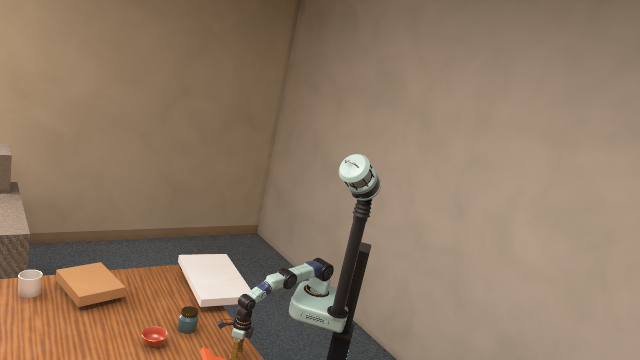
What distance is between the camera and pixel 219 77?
4.580 metres

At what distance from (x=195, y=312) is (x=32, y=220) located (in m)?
2.703

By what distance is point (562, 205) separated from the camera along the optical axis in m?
2.662

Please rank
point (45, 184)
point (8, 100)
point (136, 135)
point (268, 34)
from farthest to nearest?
point (268, 34) > point (136, 135) > point (45, 184) > point (8, 100)

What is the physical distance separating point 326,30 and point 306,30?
32.6 centimetres

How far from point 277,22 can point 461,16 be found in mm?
2031

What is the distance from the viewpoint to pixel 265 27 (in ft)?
15.313

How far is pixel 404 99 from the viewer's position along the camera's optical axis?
362.8 centimetres

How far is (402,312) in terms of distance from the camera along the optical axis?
141.92 inches

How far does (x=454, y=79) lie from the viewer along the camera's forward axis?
3.263m

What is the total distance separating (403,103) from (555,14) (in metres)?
1.190

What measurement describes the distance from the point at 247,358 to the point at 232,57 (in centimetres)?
318.6

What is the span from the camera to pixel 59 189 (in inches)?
162.84

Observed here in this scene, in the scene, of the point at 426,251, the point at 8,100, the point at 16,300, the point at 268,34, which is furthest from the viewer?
the point at 268,34

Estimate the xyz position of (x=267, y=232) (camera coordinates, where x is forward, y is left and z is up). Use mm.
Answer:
(5207, 546, -546)

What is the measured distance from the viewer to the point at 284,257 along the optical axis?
16.159 ft

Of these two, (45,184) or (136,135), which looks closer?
(45,184)

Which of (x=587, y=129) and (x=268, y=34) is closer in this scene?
(x=587, y=129)

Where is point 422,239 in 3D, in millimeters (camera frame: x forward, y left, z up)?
(3462, -708, -411)

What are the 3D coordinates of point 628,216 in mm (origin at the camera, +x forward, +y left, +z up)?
(2398, -1476, -175)

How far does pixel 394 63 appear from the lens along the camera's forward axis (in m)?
3.720

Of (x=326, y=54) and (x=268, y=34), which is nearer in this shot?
(x=326, y=54)

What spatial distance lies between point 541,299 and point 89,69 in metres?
3.614
